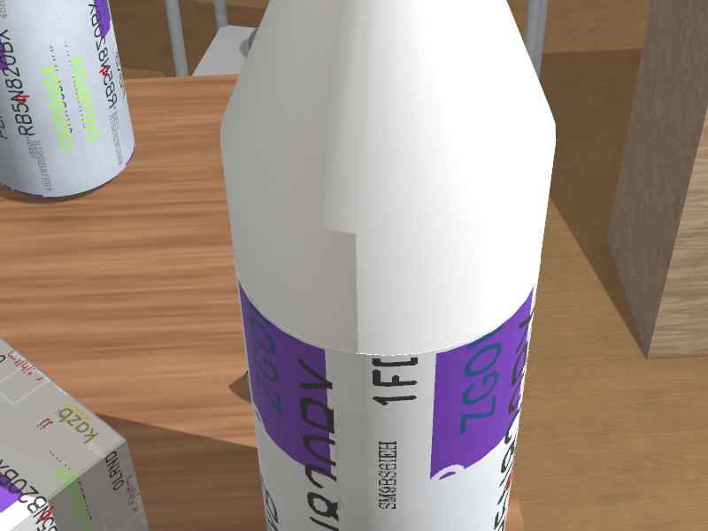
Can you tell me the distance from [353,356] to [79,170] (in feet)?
0.979

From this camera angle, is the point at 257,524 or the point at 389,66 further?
the point at 257,524

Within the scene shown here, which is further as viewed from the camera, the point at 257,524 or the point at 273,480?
the point at 257,524

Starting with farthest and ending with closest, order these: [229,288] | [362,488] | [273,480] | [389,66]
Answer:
[229,288] > [273,480] > [362,488] > [389,66]

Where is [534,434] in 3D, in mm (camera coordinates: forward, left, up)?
(1562, -253, -237)

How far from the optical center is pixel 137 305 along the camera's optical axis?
476mm

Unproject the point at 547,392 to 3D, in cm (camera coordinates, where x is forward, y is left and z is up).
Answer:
(161.8, -28.0, -18.4)

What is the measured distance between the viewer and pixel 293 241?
9.26 inches

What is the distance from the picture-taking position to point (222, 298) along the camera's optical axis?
0.478m

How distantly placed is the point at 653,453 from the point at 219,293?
1.180 metres

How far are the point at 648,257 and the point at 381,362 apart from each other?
56.54 inches

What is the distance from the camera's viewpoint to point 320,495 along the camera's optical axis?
0.967 feet

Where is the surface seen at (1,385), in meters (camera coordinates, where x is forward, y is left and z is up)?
(0.345, 0.109, -0.037)

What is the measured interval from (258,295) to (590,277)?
1584 millimetres

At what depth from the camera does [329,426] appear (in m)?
0.272

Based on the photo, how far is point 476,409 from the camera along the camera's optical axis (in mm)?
274

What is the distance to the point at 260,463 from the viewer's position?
32.2 centimetres

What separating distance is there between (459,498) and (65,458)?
0.115 meters

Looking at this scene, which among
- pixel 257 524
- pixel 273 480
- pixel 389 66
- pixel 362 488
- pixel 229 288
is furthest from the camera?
pixel 229 288

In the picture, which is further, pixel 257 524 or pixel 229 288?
pixel 229 288

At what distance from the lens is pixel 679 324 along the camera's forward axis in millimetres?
1610

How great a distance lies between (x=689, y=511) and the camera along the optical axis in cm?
146.6

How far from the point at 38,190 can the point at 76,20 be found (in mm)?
88
